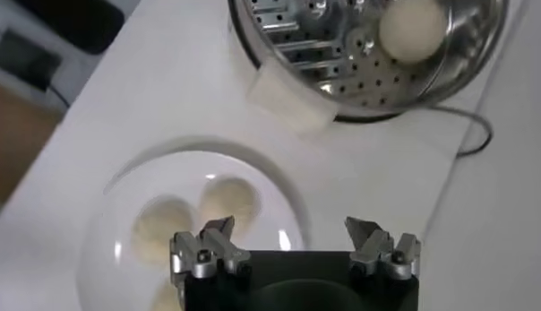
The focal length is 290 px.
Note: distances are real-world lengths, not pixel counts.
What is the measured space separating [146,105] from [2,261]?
273 millimetres

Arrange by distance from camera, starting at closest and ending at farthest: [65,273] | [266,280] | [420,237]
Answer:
[266,280] < [65,273] < [420,237]

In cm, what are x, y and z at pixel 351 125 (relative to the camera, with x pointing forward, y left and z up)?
(47.8, -13.3, 5.0)

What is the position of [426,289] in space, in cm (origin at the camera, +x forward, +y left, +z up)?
(47.7, -25.8, -22.0)

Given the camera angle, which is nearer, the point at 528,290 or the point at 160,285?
the point at 160,285

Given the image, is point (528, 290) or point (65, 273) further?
point (528, 290)

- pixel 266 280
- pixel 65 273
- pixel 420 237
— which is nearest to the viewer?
pixel 266 280

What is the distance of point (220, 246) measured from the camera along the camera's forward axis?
159mm

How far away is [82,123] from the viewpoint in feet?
1.364

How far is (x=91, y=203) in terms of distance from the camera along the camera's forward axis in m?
0.410

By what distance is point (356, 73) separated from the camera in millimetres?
344

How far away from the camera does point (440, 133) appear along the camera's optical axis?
504 mm

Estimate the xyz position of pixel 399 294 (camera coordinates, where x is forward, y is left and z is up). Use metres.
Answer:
(0.133, -0.059, -0.064)

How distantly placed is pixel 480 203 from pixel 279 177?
0.366 metres

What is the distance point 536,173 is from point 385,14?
455 millimetres

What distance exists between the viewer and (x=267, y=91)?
0.402 m

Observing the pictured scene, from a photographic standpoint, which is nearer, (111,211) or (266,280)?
(266,280)

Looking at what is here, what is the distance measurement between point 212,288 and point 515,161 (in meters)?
0.619

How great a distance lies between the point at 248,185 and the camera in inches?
17.06

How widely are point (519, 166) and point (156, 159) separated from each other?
0.633 m

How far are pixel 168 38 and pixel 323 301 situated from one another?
0.434 meters

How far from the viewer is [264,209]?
44.1 centimetres

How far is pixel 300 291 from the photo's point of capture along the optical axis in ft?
0.433
